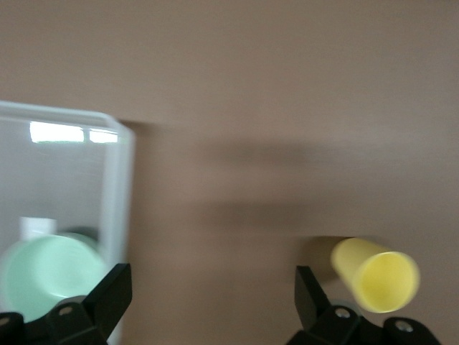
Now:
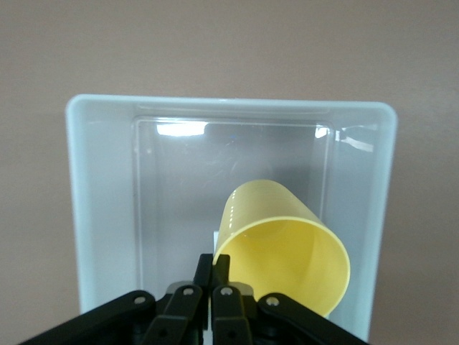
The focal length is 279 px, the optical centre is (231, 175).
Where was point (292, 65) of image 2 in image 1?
[97, 80]
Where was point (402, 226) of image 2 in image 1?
[192, 223]
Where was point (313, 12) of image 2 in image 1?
[116, 39]
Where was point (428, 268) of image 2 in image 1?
[214, 261]
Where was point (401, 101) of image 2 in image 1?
[189, 119]
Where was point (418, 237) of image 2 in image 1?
[205, 234]
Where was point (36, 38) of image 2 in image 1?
out of view
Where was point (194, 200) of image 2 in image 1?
[5, 189]
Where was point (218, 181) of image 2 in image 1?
[28, 174]
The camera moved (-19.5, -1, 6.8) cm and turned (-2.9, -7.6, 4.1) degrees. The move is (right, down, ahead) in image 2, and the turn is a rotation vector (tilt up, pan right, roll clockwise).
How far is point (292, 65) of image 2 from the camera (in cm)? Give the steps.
In image 1: (97, 80)
Lens distortion: small
With the camera's turn undone = (97, 80) rotated by (2.9, 7.6, -4.1) degrees = (132, 78)
Shift in x = 132 - 292 = -160 px
Pixels from centre = 132 - 231 = -99 px
Depth = (focal length * move right - pixels from centre * move ahead) / shift = (279 * (-19.5) - (-99) * 6.8) / (-160) = (-5440.5 - (-673.2)) / (-160) = -4767.3 / (-160) = 29.8 cm
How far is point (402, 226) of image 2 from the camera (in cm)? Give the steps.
In image 1: (192, 223)
Lens distortion: small
With the camera's turn undone = (192, 223) rotated by (2.9, 7.6, -4.1) degrees = (232, 210)
Shift in x = 232 - 402 = -170 px
Pixels from centre = 232 - 231 = 1 px
Depth = (focal length * move right - pixels from centre * move ahead) / shift = (279 * (-19.5) - 1 * 6.8) / (-170) = (-5440.5 - 6.8) / (-170) = -5447.3 / (-170) = 32.0 cm
